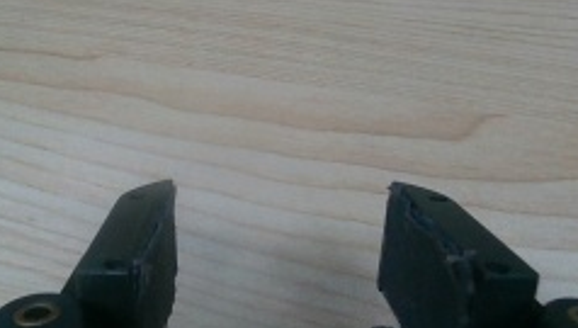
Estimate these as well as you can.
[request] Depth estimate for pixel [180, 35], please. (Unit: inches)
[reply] 7.6 inches
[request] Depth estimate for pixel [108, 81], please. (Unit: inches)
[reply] 7.1 inches
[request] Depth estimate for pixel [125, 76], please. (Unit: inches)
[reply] 7.1 inches
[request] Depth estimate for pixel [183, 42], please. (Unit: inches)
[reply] 7.5 inches
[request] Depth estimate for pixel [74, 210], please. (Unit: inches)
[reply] 5.8 inches
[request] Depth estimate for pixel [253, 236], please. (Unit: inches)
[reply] 5.7 inches
